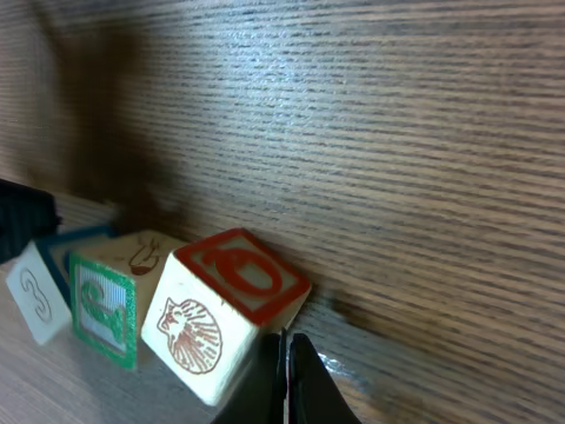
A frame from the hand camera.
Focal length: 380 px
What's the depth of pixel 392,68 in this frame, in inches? It's about 3.5 in away.
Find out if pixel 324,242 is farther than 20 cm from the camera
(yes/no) no
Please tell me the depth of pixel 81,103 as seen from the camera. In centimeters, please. I'd estimate 14.6 cm.
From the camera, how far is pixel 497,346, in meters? Maybe 0.087 m.
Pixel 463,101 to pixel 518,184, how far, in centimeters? Just about 2.1 cm.
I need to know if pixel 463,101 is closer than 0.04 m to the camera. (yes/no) no
